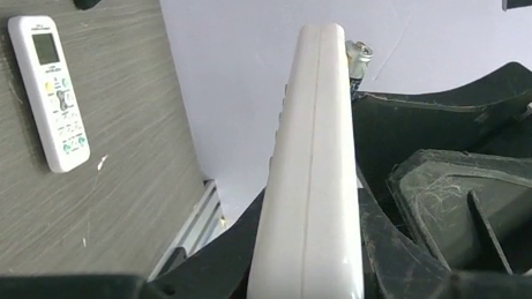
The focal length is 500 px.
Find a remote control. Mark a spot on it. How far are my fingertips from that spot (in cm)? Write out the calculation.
Where the fingertips would meet: at (310, 193), depth ≈ 14.9 cm
Remote control: at (37, 44), depth ≈ 40.8 cm
Forward = object depth - fingertip depth = 40.8 - 14.9 = 25.9 cm
Right of the fingertips ≈ -23.1 cm
Down from the fingertips ≈ -9.0 cm
Distance = sqrt(forward^2 + right^2 + down^2) = sqrt(25.9^2 + (-23.1)^2 + (-9.0)^2) = 35.9 cm
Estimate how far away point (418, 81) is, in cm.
80.2
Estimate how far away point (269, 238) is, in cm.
7.6
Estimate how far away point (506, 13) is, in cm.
77.0
